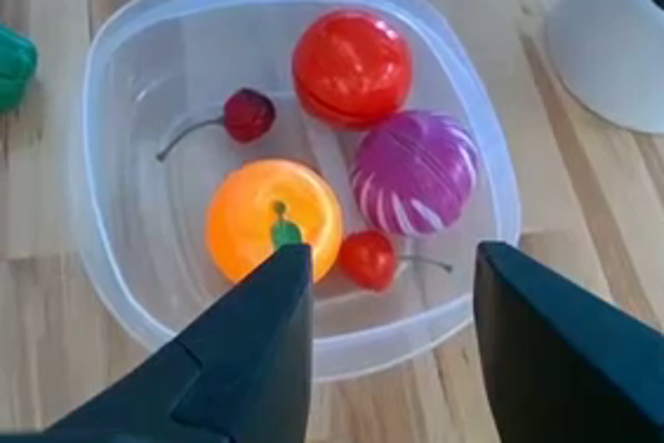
Q1. Estimate the red round fruit at <354, 64>'s real width, not how big it looks in the image. Use centimetres. Reply in plain English.
A1. Approximately 5.1 cm.

Q2. How far does the red round fruit at <354, 64> sit from the small dark cherry at <248, 116>? Use centimetres. Reply in plain English.
A2. approx 5.5 cm

